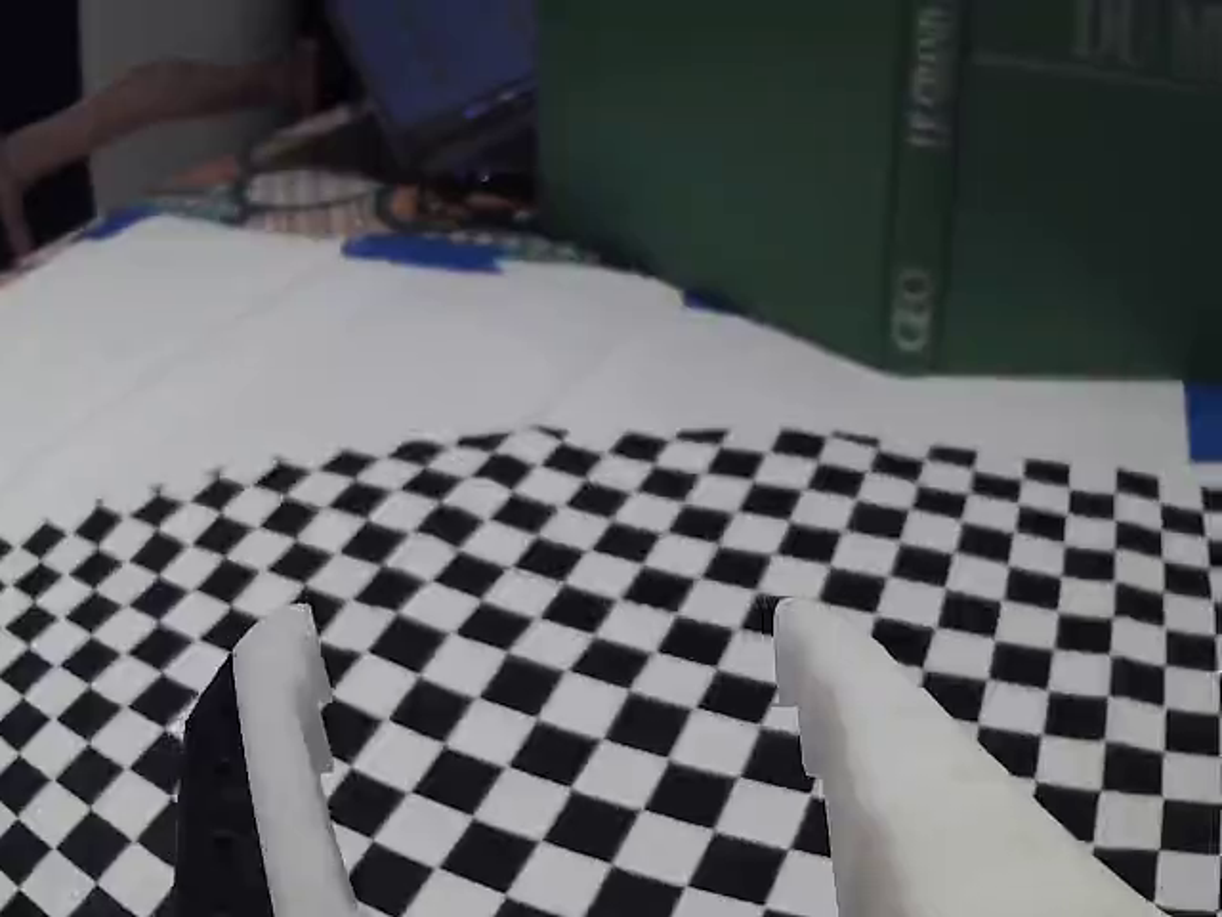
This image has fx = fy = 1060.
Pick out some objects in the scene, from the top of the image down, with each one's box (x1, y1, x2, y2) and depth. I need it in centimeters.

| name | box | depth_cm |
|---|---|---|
| green book | [538, 0, 1222, 380] | 42.8 |
| wooden chair | [0, 42, 317, 262] | 83.1 |
| checkered paper sheet | [0, 430, 1222, 917] | 31.0 |

